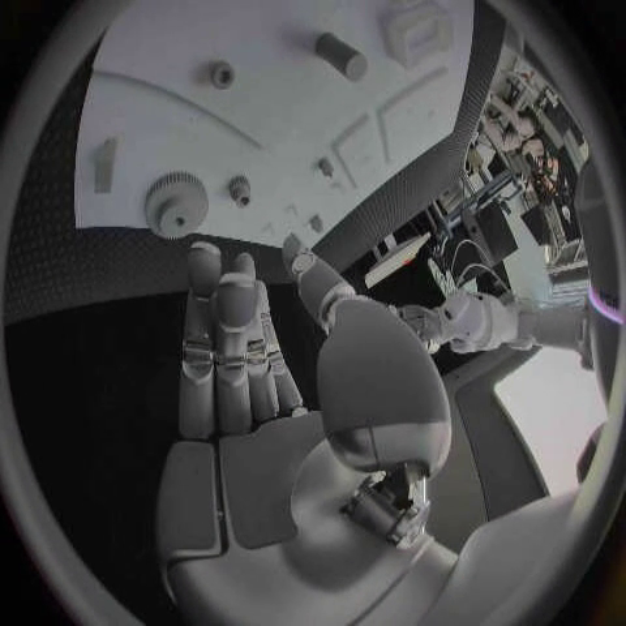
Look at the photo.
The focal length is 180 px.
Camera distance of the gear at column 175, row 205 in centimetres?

approx. 11.3 centimetres

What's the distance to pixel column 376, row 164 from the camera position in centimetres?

approx. 22.5 centimetres

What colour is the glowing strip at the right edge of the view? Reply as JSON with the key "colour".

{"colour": "purple"}

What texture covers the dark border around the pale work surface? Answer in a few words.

Small, regularly repeated dots or bumps

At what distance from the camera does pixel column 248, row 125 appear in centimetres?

approx. 10.6 centimetres

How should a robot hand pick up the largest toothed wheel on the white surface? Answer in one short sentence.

Grip it gently by its raised central hub or opposite sides of its rim, keeping clear of the neighbouring parts.

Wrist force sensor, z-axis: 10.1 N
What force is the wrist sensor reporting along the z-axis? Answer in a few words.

10.1 N

